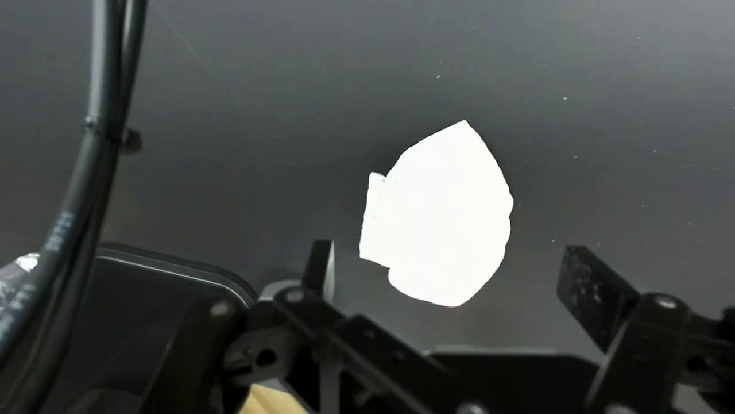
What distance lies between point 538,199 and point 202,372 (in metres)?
0.42

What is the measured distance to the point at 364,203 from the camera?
1.585 feet

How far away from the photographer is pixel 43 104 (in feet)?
1.64

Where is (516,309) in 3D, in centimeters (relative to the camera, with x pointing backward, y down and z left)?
(-50.3, 11.9, -17.5)

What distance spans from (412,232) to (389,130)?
119 millimetres

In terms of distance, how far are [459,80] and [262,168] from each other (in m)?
0.24

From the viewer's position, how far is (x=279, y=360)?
11.5cm

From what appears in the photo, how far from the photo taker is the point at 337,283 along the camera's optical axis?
0.53 m

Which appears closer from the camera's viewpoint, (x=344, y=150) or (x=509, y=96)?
(x=509, y=96)

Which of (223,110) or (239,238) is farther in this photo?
(239,238)

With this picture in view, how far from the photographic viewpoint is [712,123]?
38.9 centimetres

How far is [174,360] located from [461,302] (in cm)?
45.3

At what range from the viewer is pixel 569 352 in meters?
0.51

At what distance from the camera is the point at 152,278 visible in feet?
1.84

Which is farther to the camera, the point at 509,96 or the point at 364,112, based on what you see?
the point at 364,112

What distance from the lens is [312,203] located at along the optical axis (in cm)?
49.4

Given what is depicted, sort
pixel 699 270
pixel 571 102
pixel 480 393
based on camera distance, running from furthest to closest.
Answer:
pixel 699 270 → pixel 571 102 → pixel 480 393

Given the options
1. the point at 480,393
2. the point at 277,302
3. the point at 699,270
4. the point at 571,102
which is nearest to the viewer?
the point at 480,393

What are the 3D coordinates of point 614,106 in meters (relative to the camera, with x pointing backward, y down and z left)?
(-0.397, -0.097, -0.230)

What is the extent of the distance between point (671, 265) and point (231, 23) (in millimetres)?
524

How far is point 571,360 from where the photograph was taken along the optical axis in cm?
9.5

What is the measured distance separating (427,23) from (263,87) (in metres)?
0.18

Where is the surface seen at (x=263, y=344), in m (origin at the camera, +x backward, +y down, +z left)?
(-0.111, 0.036, 0.028)
